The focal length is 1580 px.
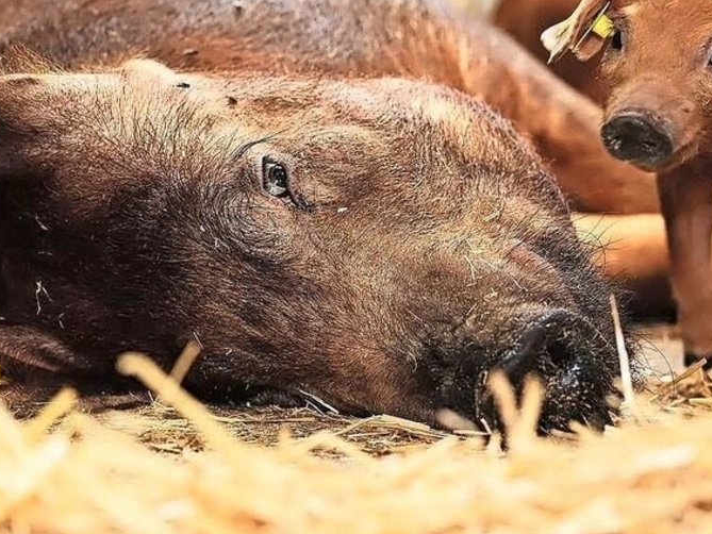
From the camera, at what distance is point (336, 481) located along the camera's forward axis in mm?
1816

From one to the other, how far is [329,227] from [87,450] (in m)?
0.86

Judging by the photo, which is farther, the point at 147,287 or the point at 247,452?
the point at 147,287

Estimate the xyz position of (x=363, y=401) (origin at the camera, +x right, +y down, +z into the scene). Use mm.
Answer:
(12, 221, 2582)

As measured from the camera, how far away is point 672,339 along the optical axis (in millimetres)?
3550

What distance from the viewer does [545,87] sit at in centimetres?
407

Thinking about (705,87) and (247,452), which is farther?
(705,87)

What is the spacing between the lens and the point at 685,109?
7.65 feet

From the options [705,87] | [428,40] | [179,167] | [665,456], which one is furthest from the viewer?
[428,40]

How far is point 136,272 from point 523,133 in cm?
125

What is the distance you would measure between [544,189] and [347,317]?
1.86ft

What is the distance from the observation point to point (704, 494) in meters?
1.68

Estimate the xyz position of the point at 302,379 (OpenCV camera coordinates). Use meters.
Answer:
(-0.09, 0.19, 2.66)

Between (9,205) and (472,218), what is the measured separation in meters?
0.92

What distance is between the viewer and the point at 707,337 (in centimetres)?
294

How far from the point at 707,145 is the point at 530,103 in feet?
5.24

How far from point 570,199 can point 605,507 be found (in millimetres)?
2322

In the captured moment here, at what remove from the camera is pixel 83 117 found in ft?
9.55

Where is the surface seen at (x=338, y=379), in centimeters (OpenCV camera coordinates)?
(-3, 18, 260)

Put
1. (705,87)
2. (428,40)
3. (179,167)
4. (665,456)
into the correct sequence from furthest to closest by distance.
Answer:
1. (428,40)
2. (179,167)
3. (705,87)
4. (665,456)

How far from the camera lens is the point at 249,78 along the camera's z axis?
318 centimetres

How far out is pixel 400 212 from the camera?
8.78 ft

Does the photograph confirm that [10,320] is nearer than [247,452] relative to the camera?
No
